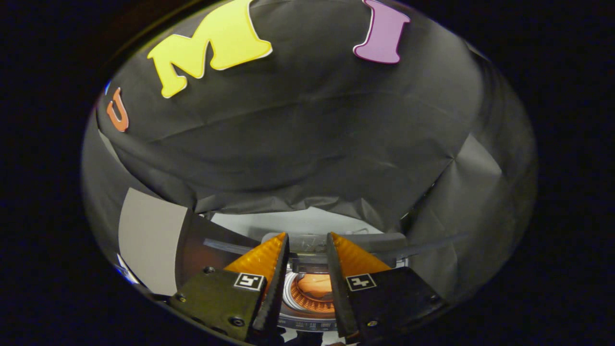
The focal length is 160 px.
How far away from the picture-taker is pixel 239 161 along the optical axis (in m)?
0.606

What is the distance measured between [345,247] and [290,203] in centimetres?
97.7

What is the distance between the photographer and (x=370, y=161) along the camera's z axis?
0.648 m

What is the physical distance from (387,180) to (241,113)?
0.680m

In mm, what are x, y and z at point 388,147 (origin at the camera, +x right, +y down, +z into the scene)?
(304, -124, 549)

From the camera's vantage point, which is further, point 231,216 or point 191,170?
point 231,216

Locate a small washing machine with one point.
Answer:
(307, 319)

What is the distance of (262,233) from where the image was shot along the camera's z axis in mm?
1021

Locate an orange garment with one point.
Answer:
(313, 284)

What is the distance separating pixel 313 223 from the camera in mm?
1058

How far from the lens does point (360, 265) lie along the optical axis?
0.084m

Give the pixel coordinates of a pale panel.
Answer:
(149, 245)

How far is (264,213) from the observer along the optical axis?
43.49 inches

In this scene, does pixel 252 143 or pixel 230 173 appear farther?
pixel 230 173

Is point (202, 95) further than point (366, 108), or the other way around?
point (366, 108)

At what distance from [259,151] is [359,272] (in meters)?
0.571

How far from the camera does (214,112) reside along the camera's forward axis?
0.346 meters

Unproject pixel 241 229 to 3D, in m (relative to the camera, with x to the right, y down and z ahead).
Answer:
(-0.540, 0.477, 1.033)

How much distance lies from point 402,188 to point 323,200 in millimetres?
548

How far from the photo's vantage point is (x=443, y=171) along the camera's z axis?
40.8 cm
